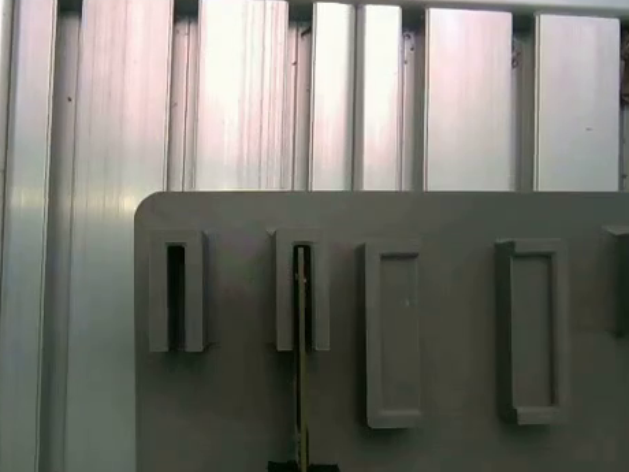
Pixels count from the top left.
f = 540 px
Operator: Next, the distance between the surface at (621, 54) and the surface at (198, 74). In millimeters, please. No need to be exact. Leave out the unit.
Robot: 153
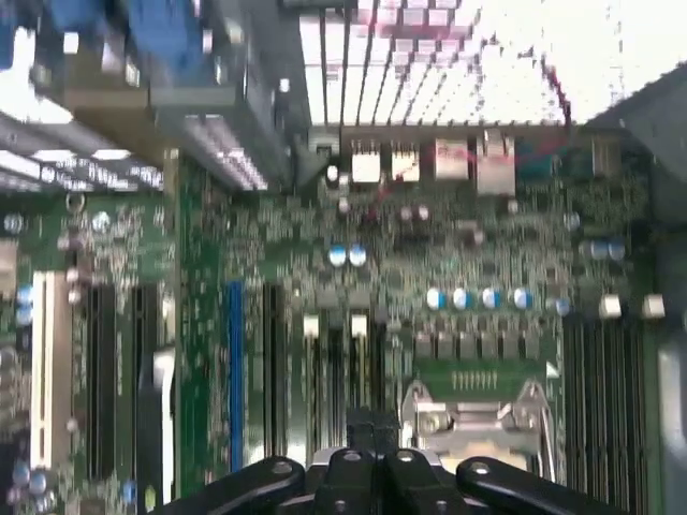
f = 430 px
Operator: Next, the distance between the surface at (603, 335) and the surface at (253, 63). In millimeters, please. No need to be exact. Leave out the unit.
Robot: 197
